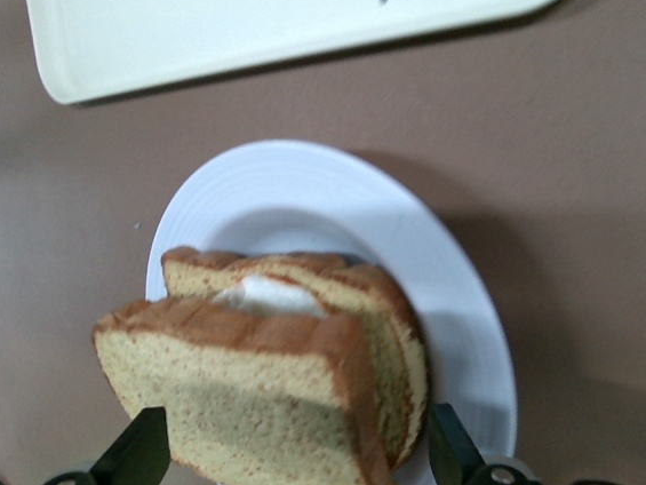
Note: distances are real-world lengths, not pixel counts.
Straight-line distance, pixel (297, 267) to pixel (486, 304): 3.3 inches.
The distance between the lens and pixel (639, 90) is 5.9 inches.
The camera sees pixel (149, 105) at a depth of 11.6 inches.
